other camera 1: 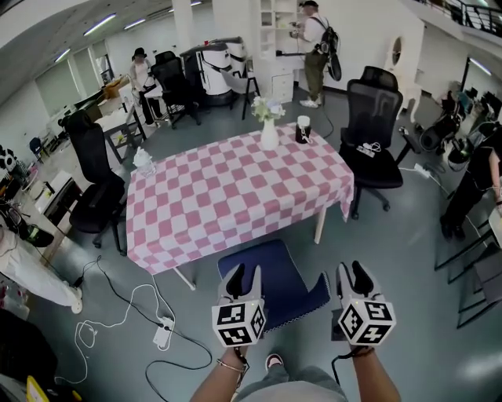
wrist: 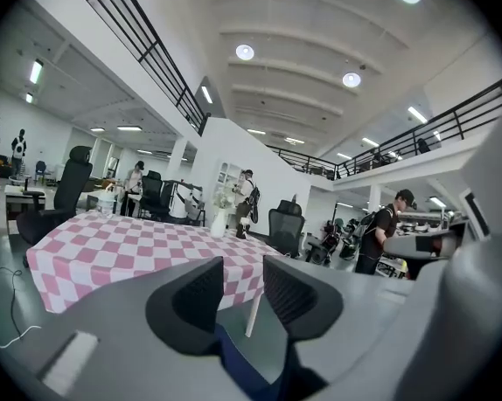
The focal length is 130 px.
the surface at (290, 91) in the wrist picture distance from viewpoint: 4.2 metres.
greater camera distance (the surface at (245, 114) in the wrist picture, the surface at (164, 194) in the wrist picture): The surface at (245, 114) in the wrist picture.
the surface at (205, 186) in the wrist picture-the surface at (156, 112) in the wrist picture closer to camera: The surface at (156, 112) in the wrist picture.
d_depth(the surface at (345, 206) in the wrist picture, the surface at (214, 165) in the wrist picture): 2.2 metres.
